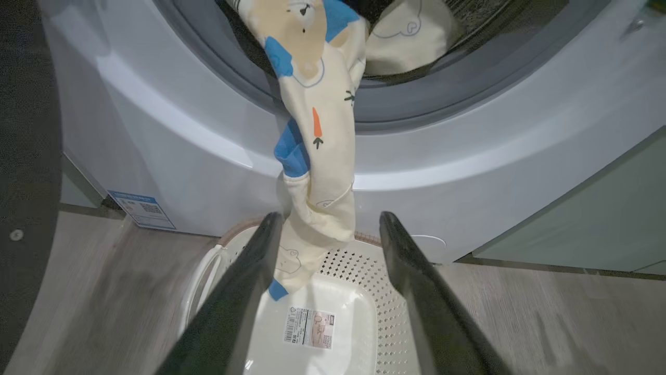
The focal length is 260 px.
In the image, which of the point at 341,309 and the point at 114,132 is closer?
the point at 114,132

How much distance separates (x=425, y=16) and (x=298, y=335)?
462 mm

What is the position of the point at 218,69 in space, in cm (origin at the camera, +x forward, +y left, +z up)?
(21.6, 9.8, 9.8)

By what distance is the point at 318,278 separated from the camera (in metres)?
0.463

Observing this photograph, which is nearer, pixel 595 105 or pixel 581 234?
pixel 595 105

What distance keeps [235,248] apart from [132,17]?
0.278m

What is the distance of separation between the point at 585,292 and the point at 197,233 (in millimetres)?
864

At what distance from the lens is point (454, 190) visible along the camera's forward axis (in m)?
0.301

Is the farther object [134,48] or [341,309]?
[341,309]

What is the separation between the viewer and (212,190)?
0.331 m

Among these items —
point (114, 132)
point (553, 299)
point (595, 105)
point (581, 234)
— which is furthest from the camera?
point (553, 299)

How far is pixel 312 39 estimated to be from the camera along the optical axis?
208 millimetres

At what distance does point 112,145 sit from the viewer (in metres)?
0.271

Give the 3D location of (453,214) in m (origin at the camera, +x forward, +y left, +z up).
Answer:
(0.345, -0.166, -0.044)

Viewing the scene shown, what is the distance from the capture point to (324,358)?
0.394 meters

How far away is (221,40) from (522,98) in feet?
0.877

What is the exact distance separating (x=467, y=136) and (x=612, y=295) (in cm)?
71.1

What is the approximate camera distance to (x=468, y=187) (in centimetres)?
29.3

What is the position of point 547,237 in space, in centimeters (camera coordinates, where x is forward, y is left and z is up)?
(38.7, -33.9, -8.6)

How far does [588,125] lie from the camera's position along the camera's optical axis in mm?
213

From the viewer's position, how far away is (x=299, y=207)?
0.251m

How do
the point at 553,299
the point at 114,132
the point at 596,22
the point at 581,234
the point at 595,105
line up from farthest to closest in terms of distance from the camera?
the point at 553,299, the point at 581,234, the point at 114,132, the point at 595,105, the point at 596,22

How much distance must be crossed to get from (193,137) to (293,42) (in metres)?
0.142
